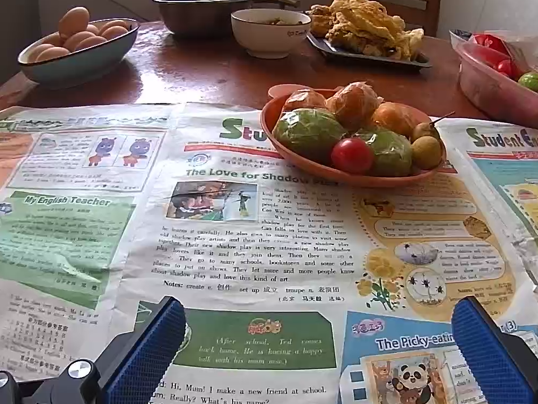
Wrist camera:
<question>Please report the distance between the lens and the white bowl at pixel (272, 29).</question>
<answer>376 mm</answer>
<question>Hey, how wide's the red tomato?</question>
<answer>30 mm</answer>
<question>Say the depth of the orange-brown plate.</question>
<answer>229 mm</answer>
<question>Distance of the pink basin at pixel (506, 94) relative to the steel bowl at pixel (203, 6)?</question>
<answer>449 mm</answer>
